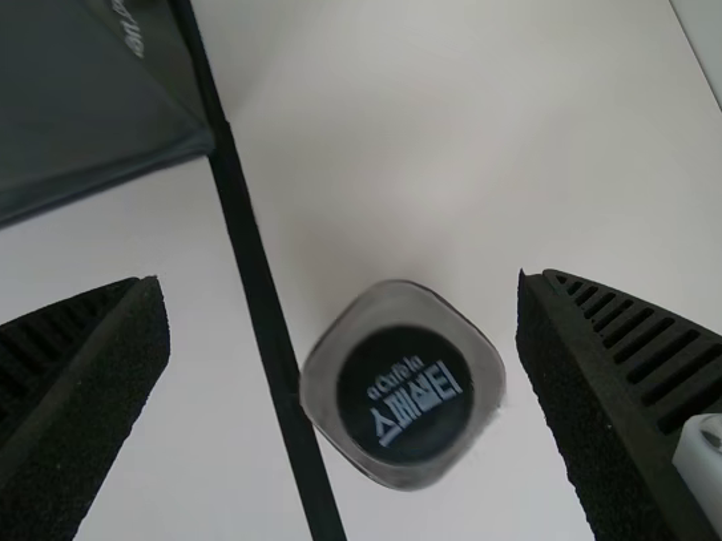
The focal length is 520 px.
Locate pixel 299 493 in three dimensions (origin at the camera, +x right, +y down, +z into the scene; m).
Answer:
(-0.034, 0.127, 0.301)

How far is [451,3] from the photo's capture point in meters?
0.341

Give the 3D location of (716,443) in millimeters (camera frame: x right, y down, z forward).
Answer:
(42, 21, 61)

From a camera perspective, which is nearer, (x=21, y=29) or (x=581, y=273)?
(x=21, y=29)

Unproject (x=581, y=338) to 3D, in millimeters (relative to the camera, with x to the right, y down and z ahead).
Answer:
(38, 12, 89)

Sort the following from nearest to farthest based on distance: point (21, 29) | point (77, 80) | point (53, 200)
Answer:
point (21, 29) → point (77, 80) → point (53, 200)

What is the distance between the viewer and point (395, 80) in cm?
33.5

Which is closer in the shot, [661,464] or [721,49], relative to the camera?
[661,464]

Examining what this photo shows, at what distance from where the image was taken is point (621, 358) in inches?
3.35

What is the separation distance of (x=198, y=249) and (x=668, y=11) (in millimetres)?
342

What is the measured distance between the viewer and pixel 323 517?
29.8cm

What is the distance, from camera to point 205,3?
352 millimetres

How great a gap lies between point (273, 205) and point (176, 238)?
64 millimetres

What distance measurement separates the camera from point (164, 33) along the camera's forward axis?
0.302m

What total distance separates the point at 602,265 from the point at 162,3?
321 millimetres

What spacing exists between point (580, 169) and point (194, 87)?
245 millimetres

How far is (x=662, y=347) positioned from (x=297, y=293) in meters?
0.251

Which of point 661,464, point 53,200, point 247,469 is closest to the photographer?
point 661,464

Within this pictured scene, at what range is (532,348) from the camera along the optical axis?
0.107 m

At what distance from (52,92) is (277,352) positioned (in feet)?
0.575

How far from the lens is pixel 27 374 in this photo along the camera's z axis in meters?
0.083

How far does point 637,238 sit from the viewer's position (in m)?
0.310

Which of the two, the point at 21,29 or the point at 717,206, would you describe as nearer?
the point at 21,29
